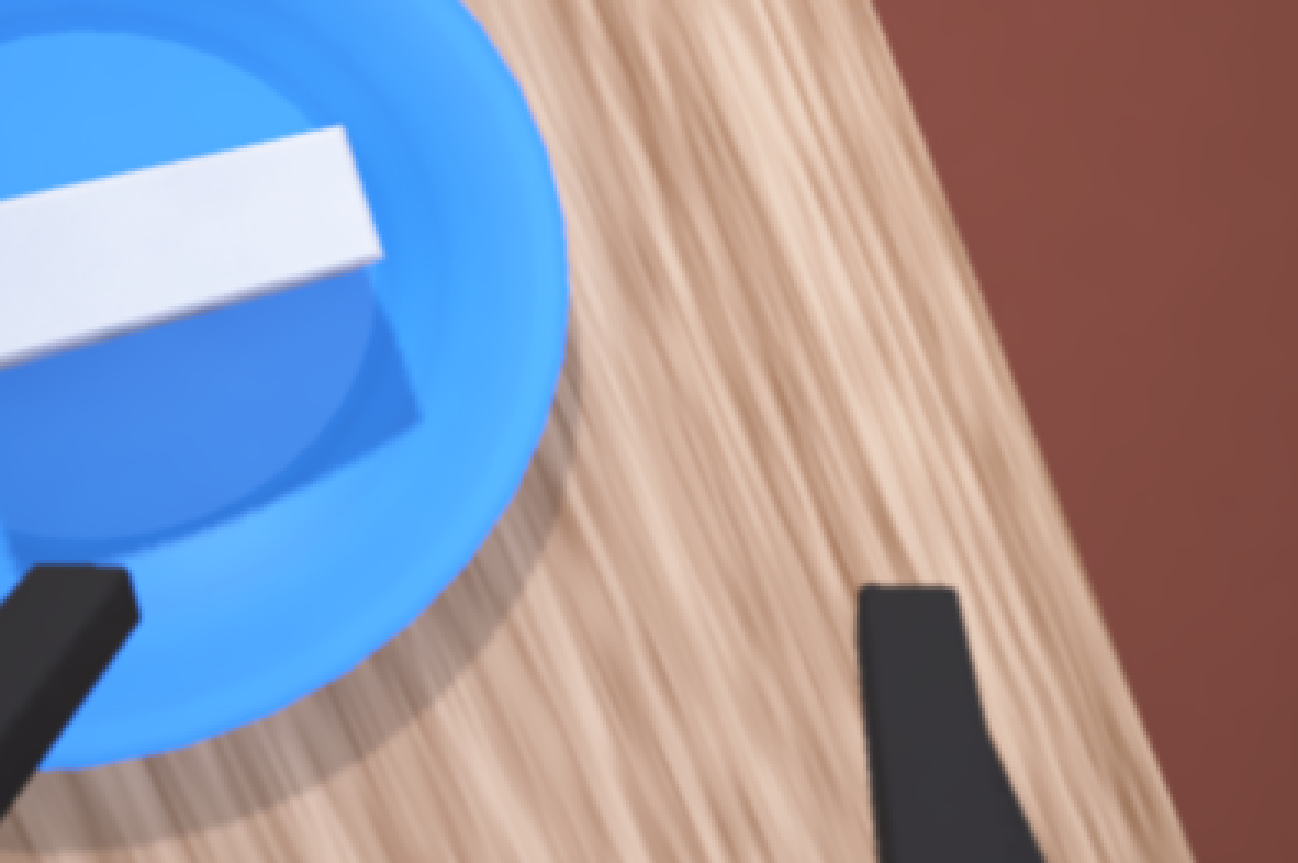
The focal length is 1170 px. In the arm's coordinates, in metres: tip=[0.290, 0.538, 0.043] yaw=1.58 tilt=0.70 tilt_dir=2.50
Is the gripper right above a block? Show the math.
Block: at (116, 255)
Spot straight below the gripper: (319, 480)
Gap right in the image ≈ -0.039 m
Gap up in the image ≈ 0.039 m
Image right, in the arm's axes = (cos(yaw), sin(yaw)) = (cos(1.58), sin(1.58)) = (-0.009, 1.000)
Image up, in the arm's axes = (-sin(yaw), cos(yaw)) = (-1.000, -0.009)
Move = gap right × image right + gap up × image up = -0.039 × (-0.009, 1.000) + 0.039 × (-1.000, -0.009) = (-0.039, -0.039) m
New position = tip + move = (0.290, 0.538) + (-0.039, -0.039) = (0.251, 0.499) m
Length of the move = √((-0.039)² + (-0.039)²) = 0.055 m
Lined up (within 0.02 m)? 0.055 ≥ 0.02, so no
